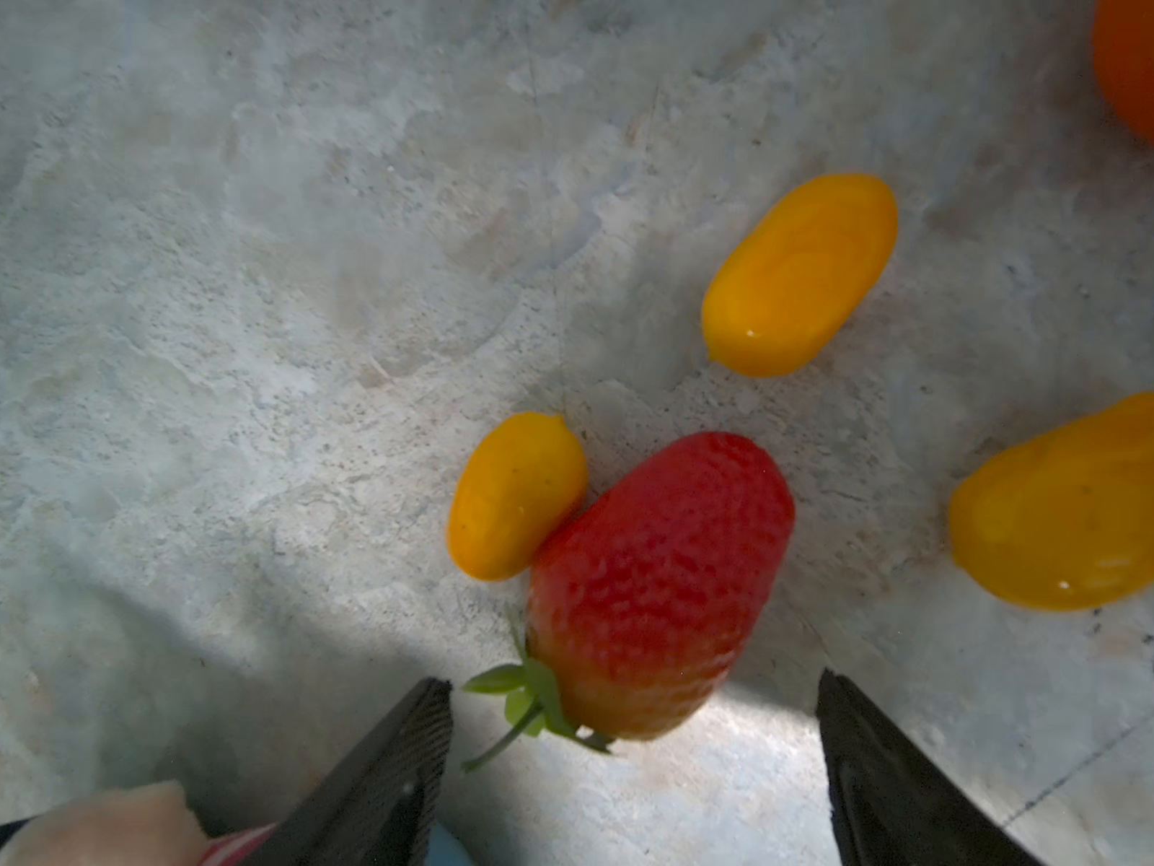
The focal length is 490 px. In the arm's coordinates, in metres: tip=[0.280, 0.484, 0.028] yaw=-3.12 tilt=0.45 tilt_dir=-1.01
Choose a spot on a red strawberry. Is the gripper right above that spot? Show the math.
Red strawberry: pixel (655, 585)
Going straight down, the gripper lands at: (624, 705)
Error right in the picture ≈ 0.008 m
Error up in the picture ≈ 0.027 m
Picture right, in the arm's axes = (cos(yaw), sin(yaw)) = (cos(-3.12), sin(-3.12)) = (-1.000, -0.022)
Picture up, in the arm's axes = (-sin(yaw), cos(yaw)) = (0.022, -1.000)
Move = error right × picture right + error up × picture up = 0.008 × (-1.000, -0.022) + 0.027 × (0.022, -1.000) = (-0.007, -0.027) m
New position = tip + move = (0.280, 0.484) + (-0.007, -0.027) = (0.273, 0.457) m
Length of the move = √((-0.007)² + (-0.027)²) = 0.028 m
Lined up (within 0.02 m)? 0.028 ≥ 0.02, so no
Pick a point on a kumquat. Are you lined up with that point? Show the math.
Kumquat: pixel (518, 495)
Going straight down, the gripper lands at: (624, 705)
Error right in the picture ≈ -0.020 m
Error up in the picture ≈ 0.038 m
Picture right, in the arm's axes = (cos(yaw), sin(yaw)) = (cos(-3.12), sin(-3.12)) = (-1.000, -0.022)
Picture up, in the arm's axes = (-sin(yaw), cos(yaw)) = (0.022, -1.000)
Move = error right × picture right + error up × picture up = -0.020 × (-1.000, -0.022) + 0.038 × (0.022, -1.000) = (0.021, -0.038) m
New position = tip + move = (0.280, 0.484) + (0.021, -0.038) = (0.301, 0.446) m
Length of the move = √(0.021² + (-0.038)²) = 0.043 m
Lined up (within 0.02 m)? 0.043 ≥ 0.02, so no
